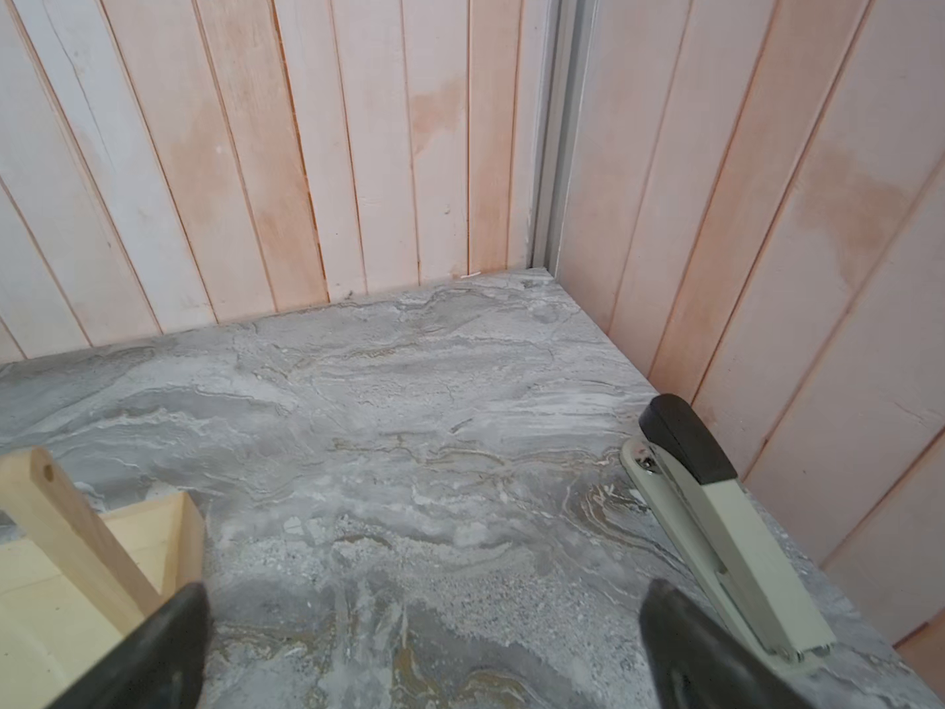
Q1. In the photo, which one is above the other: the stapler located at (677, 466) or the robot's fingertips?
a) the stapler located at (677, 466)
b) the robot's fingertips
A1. a

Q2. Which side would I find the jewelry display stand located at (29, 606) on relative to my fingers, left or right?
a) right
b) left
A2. b

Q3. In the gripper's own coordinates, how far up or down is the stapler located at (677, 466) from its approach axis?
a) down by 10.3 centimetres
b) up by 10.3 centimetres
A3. a

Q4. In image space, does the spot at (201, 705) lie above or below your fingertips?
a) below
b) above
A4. a

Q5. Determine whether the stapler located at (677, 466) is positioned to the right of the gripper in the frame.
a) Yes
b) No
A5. a

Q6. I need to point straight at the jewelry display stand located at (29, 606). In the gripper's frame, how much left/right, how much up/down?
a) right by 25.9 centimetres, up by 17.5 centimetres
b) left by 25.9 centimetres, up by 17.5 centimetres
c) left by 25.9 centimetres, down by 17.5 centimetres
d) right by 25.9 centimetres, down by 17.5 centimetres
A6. c

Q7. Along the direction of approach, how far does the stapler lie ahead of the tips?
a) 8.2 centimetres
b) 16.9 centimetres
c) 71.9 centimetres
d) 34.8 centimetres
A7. b

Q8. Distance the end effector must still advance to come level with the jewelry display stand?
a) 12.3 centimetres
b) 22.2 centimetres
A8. a

